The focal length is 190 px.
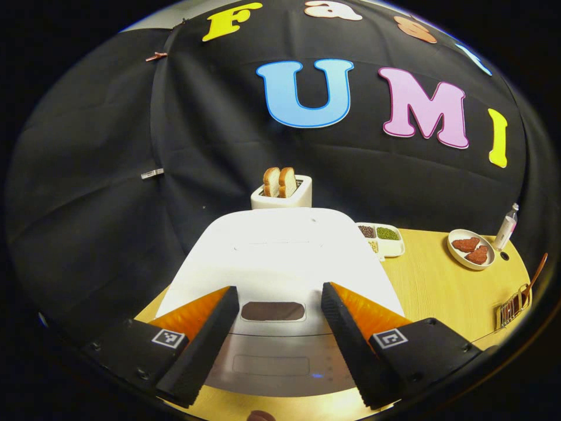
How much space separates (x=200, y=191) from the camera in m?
0.745

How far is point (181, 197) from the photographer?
0.757 m

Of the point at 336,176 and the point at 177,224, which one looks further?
the point at 177,224

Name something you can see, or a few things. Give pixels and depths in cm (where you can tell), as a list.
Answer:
- white toaster (283, 203): 41.2 cm
- white rice cooker (277, 263)

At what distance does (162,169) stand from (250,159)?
0.408m

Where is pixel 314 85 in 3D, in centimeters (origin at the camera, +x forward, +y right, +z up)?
(47.0, 11.1, 46.2)

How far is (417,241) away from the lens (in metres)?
0.469

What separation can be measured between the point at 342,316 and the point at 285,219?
22.5 cm

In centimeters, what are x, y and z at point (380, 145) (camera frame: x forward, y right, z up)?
(51.5, 32.6, 24.3)

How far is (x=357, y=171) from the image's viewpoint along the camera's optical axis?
0.577 meters

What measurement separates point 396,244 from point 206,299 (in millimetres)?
514

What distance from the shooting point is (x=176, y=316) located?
3.52 inches

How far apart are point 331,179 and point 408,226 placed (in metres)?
0.371

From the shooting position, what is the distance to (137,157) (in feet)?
1.869

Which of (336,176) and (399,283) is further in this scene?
(336,176)

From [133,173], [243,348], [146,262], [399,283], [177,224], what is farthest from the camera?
[177,224]

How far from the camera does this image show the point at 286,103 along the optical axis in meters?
0.522

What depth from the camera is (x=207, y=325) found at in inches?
3.37
